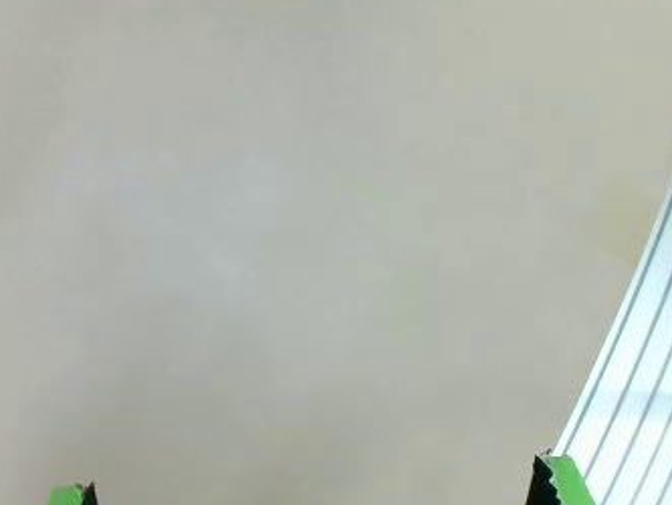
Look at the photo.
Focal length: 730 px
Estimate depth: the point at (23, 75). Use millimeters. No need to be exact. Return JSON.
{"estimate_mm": 336}

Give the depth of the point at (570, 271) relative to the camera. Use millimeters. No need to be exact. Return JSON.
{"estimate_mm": 411}

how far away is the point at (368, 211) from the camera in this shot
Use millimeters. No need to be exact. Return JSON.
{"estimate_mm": 378}

